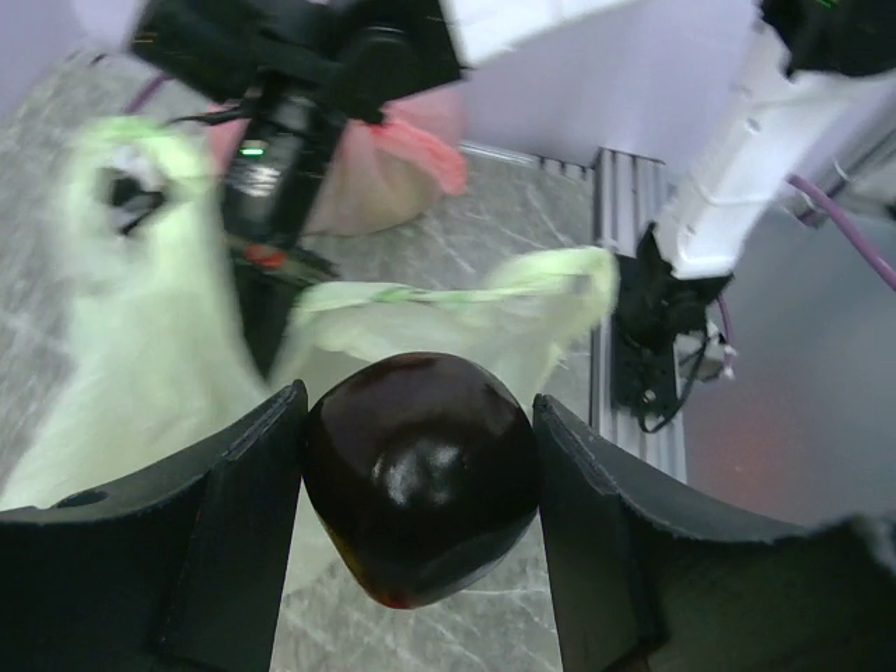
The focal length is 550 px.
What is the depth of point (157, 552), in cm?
7.0
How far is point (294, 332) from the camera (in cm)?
30.7
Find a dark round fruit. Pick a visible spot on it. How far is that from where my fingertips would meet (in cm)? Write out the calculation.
Where the fingertips would meet: pixel (424, 404), depth ≈ 14.9 cm
Dark round fruit: pixel (422, 461), depth ≈ 12.1 cm
Ahead = object depth - fingertip depth = 12.1 - 14.9 = -2.8 cm
Right of the fingertips ≈ 0.1 cm
Down from the fingertips ≈ 0.9 cm
Straight-line distance = √(ahead² + right² + down²) = √((-2.8)² + 0.1² + 0.9²) = 2.9 cm
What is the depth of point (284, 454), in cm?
12.2
